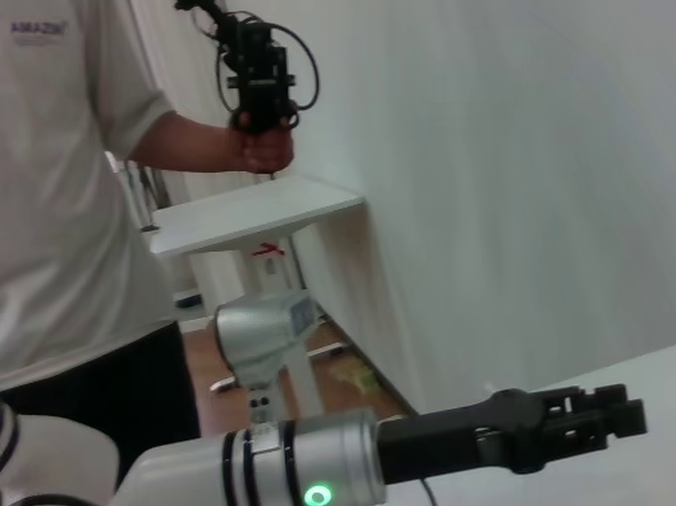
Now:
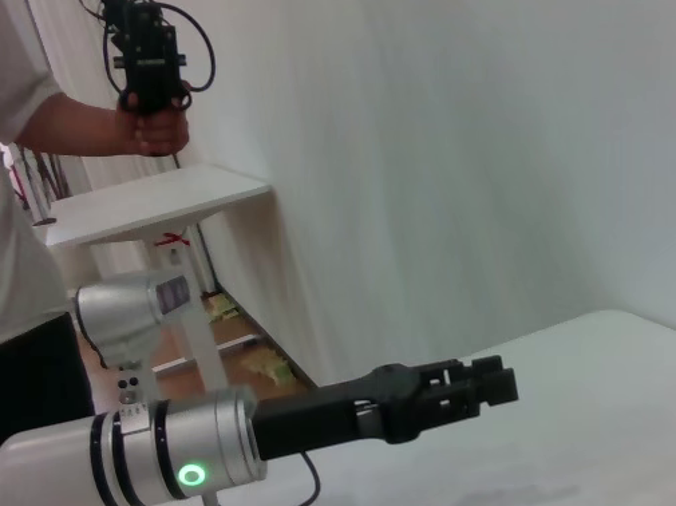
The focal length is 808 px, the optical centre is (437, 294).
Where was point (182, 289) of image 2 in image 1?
[309, 311]
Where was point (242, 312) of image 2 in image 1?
[330, 320]
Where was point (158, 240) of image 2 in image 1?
[255, 250]
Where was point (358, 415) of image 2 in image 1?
[478, 442]
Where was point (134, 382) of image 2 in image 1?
[265, 402]
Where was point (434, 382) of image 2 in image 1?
[555, 409]
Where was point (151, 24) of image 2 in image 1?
[264, 46]
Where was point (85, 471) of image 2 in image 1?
[216, 489]
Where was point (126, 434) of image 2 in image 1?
[256, 453]
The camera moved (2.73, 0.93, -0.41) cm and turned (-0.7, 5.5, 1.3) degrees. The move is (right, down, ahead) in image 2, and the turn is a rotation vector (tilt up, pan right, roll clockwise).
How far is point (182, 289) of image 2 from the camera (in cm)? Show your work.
Match in image 1: (309, 311)
Lens distortion: small
Without the rotation = (309, 311) rotated by (0.7, -5.5, -1.3) degrees = (228, 305)
Shift in x = 228 − 182 = 46 px
Pixels from centre = 228 − 437 = -209 px
Depth = (focal length × move right − pixels from centre × move ahead) ÷ shift = (808 × 2.73 − (-209) × (-0.41)) ÷ 46 = (2205.84 − 85.69) ÷ 46 = 2120.15 ÷ 46 = 46.1 cm
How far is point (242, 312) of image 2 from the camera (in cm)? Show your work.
Match in image 1: (330, 320)
Lens distortion: small
Without the rotation = (330, 320) rotated by (0.7, -5.5, -1.3) degrees = (250, 314)
Shift in x = 250 − 242 = 8 px, too small to triangulate
Depth by eye ≈ 300.1 cm
